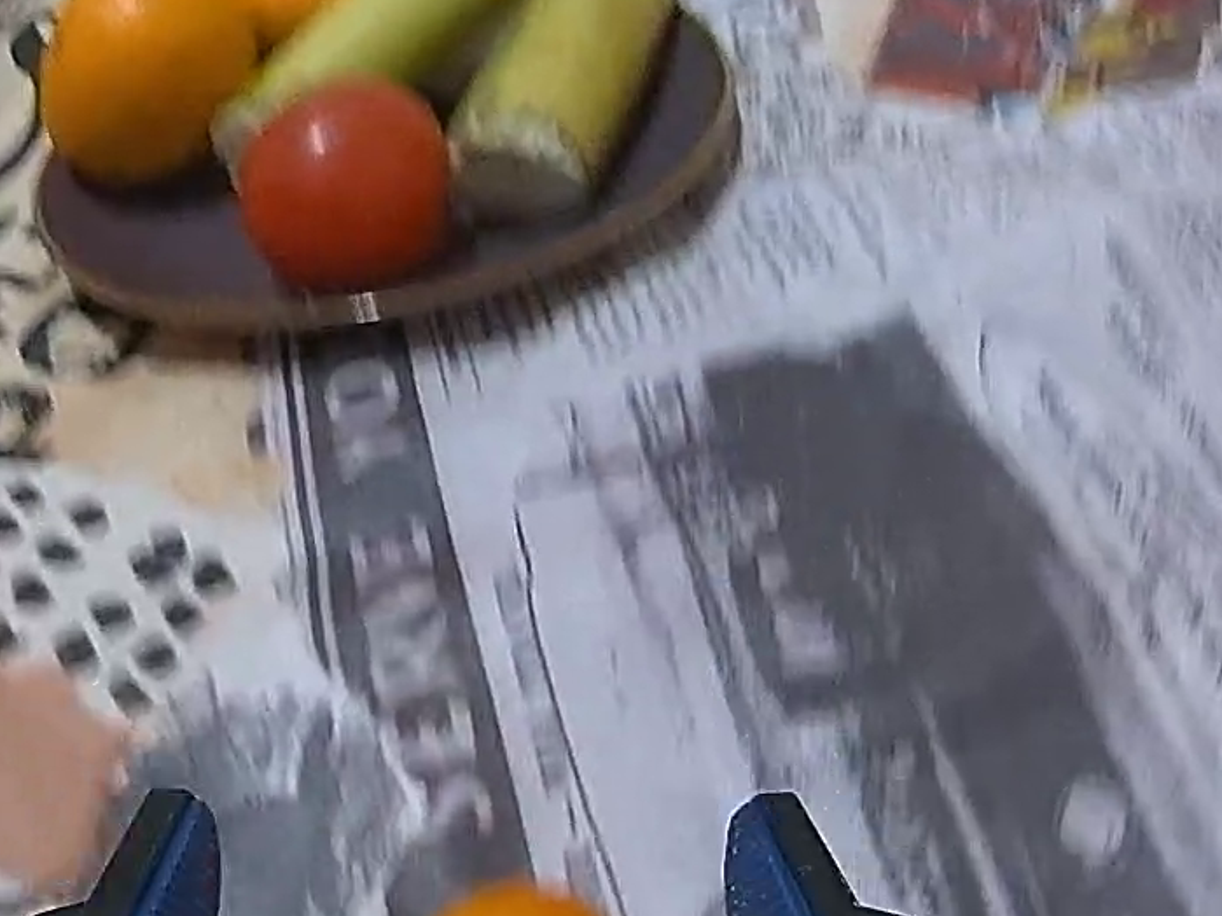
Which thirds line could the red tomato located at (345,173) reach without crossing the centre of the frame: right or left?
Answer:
left
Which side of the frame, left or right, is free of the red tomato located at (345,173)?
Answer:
right
